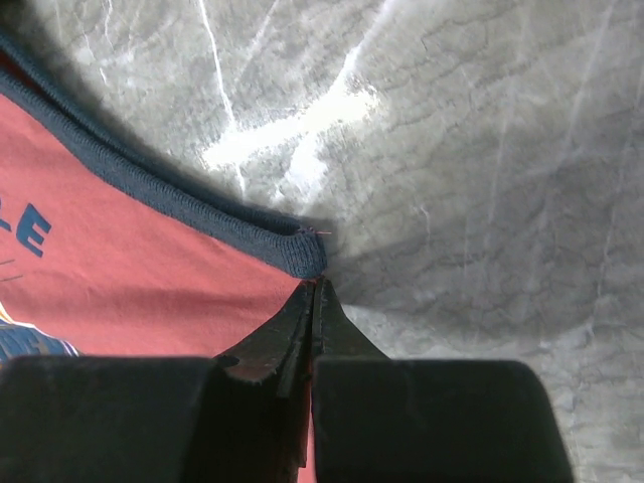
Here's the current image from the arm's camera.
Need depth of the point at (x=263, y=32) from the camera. 0.123 m
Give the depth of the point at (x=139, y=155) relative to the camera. 0.155 m
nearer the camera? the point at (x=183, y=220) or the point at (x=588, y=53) The point at (x=588, y=53)
